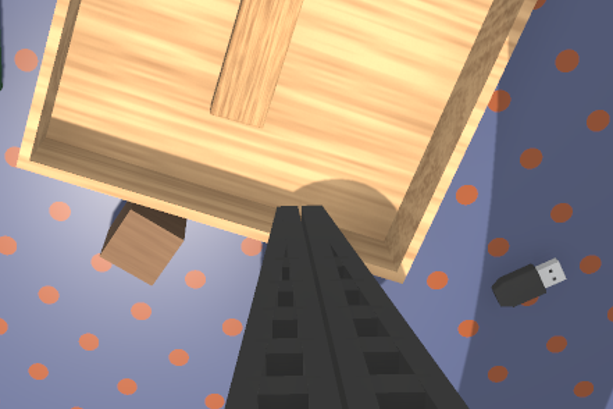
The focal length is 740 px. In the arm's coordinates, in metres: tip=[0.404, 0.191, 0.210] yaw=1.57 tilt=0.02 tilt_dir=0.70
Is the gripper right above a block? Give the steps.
Block: at (259, 42)
Spot straight below the gripper: (262, 35)
Gap right in the image ~ -0.001 m
Gap up in the image ~ -0.003 m
Image right, in the arm's axes = (cos(yaw), sin(yaw)) = (cos(1.57), sin(1.57)) = (0.001, 1.000)
Image up, in the arm's axes = (-sin(yaw), cos(yaw)) = (-1.000, 0.001)
Move = gap right * image right + gap up * image up = -0.001 * (0.001, 1.000) + (-0.003) * (-1.000, 0.001) = (0.003, -0.001) m
Target = tip + move = (0.404, 0.191) + (0.003, -0.001) = (0.407, 0.190) m
Length of the move = sqrt(0.003**2 + (-0.001)**2) = 0.003 m
Lined up (within 0.02 m)? 0.003 < 0.02, so yes
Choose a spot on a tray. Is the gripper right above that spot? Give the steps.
Tray: at (363, 39)
Spot straight below the gripper: (262, 35)
Gap right in the image ~ 0.049 m
Gap up in the image ~ -0.007 m
Image right, in the arm's axes = (cos(yaw), sin(yaw)) = (cos(1.57), sin(1.57)) = (0.001, 1.000)
Image up, in the arm's axes = (-sin(yaw), cos(yaw)) = (-1.000, 0.001)
Move = gap right * image right + gap up * image up = 0.049 * (0.001, 1.000) + (-0.007) * (-1.000, 0.001) = (0.007, 0.049) m
Target = tip + move = (0.404, 0.191) + (0.007, 0.049) = (0.411, 0.240) m
Length of the move = sqrt(0.007**2 + 0.049**2) = 0.049 m
Lined up (within 0.02 m)? 0.049 >= 0.02, so no
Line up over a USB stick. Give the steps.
USB stick: at (527, 283)
Spot straight below the gripper: (262, 35)
Gap right in the image ~ 0.137 m
Gap up in the image ~ -0.139 m
Image right, in the arm's axes = (cos(yaw), sin(yaw)) = (cos(1.57), sin(1.57)) = (0.001, 1.000)
Image up, in the arm's axes = (-sin(yaw), cos(yaw)) = (-1.000, 0.001)
Move = gap right * image right + gap up * image up = 0.137 * (0.001, 1.000) + (-0.139) * (-1.000, 0.001) = (0.139, 0.137) m
Target = tip + move = (0.404, 0.191) + (0.139, 0.137) = (0.543, 0.328) m
Length of the move = sqrt(0.139**2 + 0.137**2) = 0.195 m
Lined up to begin with (within 0.02 m)? 0.195 >= 0.02, so no
